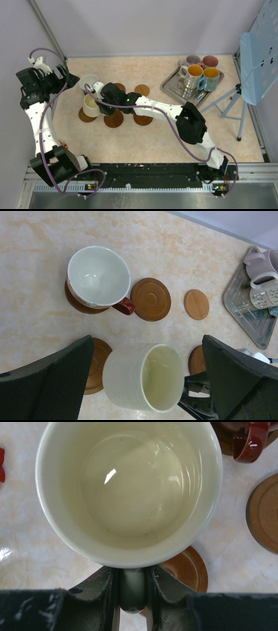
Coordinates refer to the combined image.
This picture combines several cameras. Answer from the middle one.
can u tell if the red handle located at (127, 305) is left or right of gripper Hmm, left.
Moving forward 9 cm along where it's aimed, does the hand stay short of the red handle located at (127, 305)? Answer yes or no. yes
